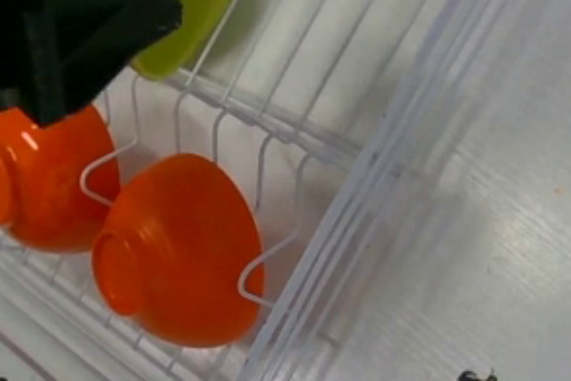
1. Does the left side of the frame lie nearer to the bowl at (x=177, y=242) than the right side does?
yes
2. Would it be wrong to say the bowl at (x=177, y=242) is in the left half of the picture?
no
